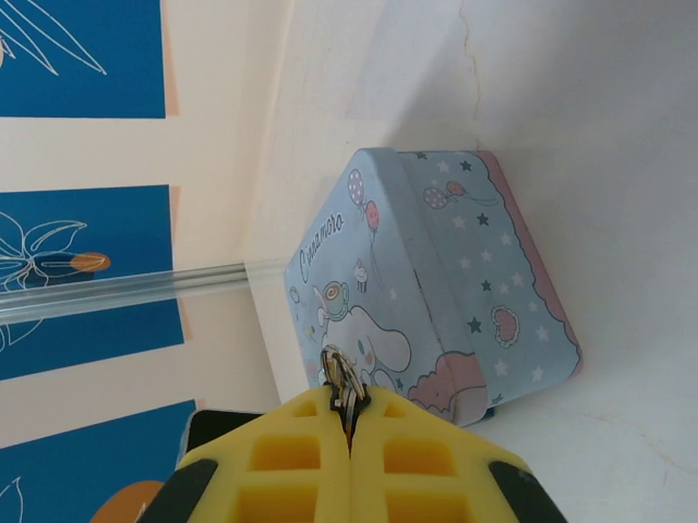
depth reading for point <322, 426>: 75 millimeters
point <123, 335> → point <534, 446> length: 749 millimeters
estimated depth of point <651, 408>: 166 millimeters
